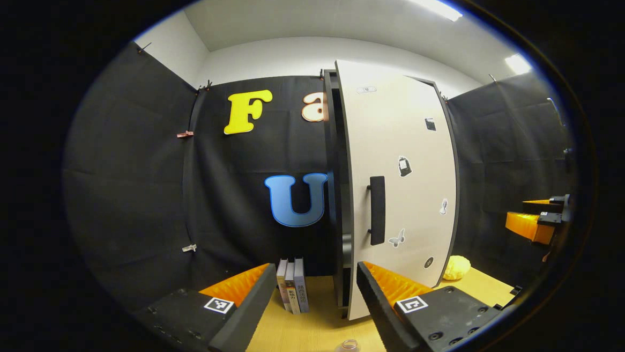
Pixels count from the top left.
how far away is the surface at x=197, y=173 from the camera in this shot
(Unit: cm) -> 81 centimetres
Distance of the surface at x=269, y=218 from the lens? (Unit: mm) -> 849 millimetres
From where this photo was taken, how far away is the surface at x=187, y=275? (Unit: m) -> 0.59 metres
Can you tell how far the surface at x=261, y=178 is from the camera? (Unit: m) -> 0.86 metres
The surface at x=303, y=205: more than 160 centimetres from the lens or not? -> no
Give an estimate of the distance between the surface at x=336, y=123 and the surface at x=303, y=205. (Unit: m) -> 0.55 metres
